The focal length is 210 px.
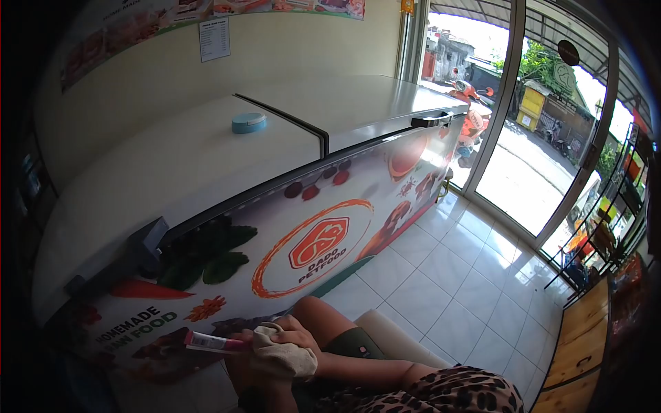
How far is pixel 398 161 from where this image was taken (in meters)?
0.726

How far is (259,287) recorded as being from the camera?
1.883ft

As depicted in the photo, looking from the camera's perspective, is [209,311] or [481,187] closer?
[209,311]

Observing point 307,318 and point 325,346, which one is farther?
point 307,318

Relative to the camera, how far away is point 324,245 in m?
0.696

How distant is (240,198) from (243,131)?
17.7 cm

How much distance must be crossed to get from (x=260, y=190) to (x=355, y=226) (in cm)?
44.4

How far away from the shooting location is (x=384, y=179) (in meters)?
0.730

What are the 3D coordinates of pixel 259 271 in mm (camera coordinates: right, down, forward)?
(-222, 178, 536)

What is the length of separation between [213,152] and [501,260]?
1.818 meters

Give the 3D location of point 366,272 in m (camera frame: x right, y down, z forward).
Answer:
(0.146, 0.357, 1.109)

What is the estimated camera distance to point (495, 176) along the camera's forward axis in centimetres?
221.8

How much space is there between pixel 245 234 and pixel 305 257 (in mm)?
268

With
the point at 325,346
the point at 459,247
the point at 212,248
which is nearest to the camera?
the point at 212,248

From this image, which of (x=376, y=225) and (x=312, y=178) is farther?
(x=376, y=225)

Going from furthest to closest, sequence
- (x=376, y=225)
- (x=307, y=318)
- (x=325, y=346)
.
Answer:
(x=376, y=225)
(x=307, y=318)
(x=325, y=346)

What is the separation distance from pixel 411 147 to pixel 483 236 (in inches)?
46.48

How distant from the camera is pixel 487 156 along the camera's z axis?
4.487 ft

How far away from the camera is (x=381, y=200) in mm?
807

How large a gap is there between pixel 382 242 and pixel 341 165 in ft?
2.225

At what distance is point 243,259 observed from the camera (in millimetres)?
471

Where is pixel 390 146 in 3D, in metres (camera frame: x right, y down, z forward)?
(0.159, -0.192, 0.633)

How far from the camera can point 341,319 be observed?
0.533 metres
